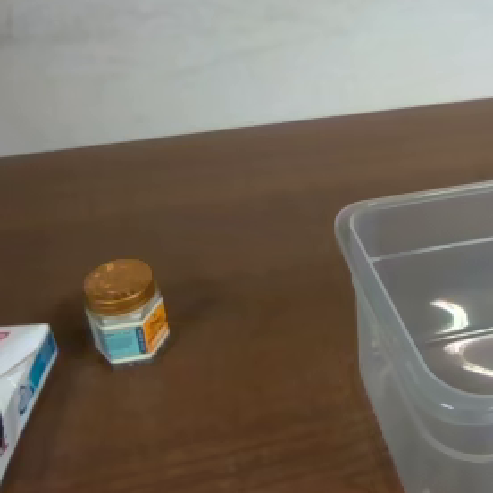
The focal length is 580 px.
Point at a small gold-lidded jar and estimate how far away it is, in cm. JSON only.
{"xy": [125, 311], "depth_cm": 31.8}
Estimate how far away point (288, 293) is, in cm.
38.4
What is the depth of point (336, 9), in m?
0.59
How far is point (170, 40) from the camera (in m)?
0.58
